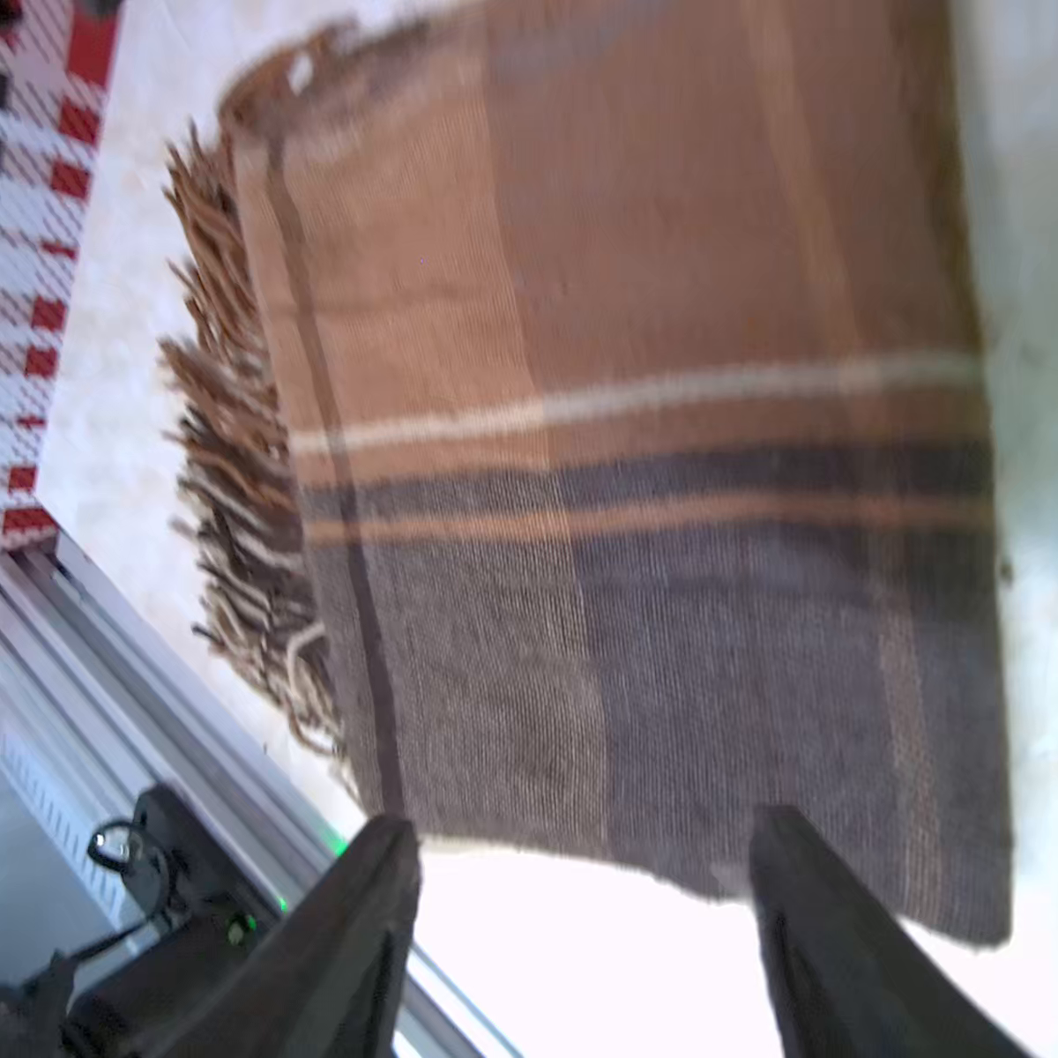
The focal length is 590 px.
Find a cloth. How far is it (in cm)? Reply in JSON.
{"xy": [603, 226], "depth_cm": 16.5}
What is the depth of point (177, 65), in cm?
29.3
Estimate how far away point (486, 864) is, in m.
0.243
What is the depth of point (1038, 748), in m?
0.158
